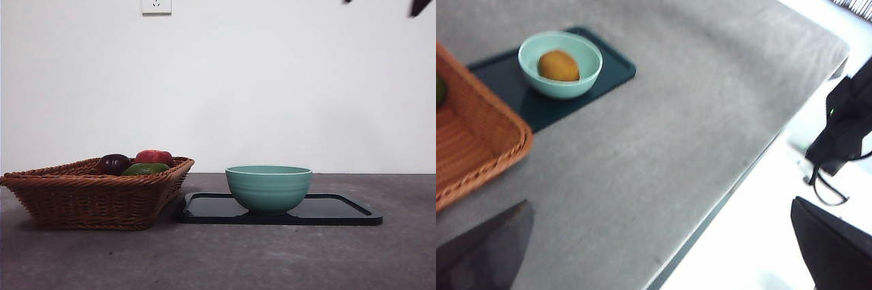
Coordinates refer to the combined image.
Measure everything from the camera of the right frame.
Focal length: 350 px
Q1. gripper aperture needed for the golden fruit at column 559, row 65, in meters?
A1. Something like 0.059 m.

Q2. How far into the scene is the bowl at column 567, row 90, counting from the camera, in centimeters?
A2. 51.9 cm or so.

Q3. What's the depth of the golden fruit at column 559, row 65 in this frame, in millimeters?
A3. The golden fruit at column 559, row 65 sits about 531 mm away.

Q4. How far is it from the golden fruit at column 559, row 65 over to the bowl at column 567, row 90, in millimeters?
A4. Around 43 mm.

